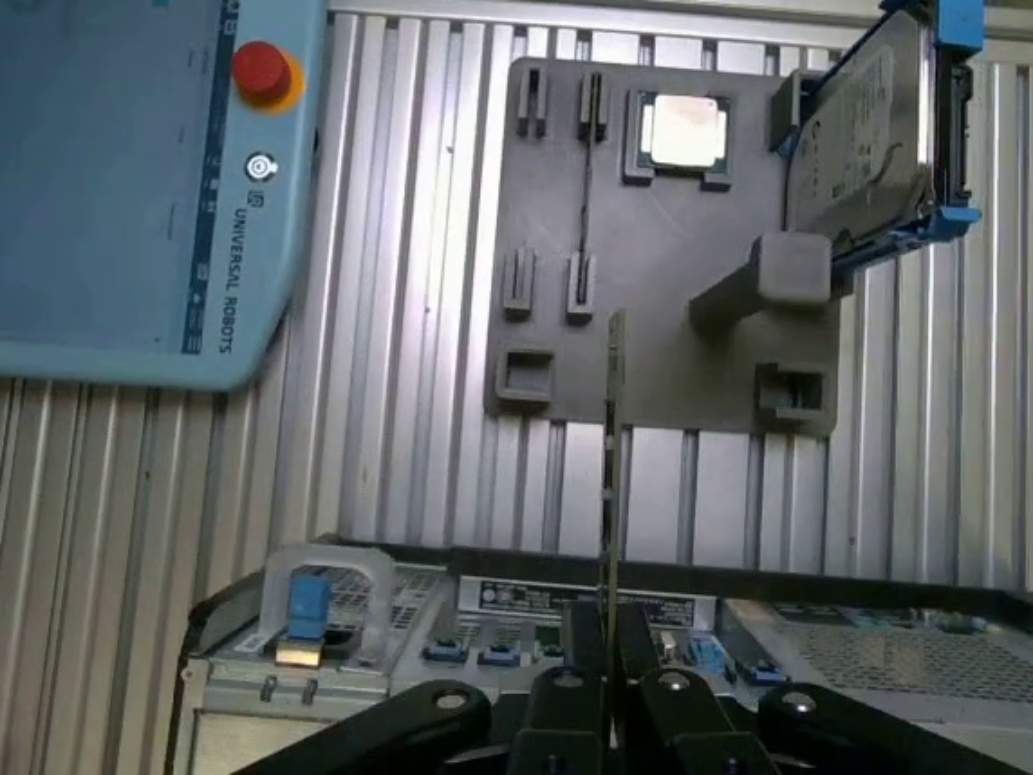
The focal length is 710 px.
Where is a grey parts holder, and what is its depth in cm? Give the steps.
Location: (663, 228)
Edges: (657, 427), (685, 71)
Apparent size = √((685 − 657)² + (427 − 71)²) = 357 px
Real size ≈ 21.8 cm
Distance from the camera = focal length × real size ÷ apparent size = 710 × 21.8 ÷ 357 = 43.4 cm
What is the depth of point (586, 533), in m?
0.416
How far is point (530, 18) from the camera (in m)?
0.442
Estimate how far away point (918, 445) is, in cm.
42.6
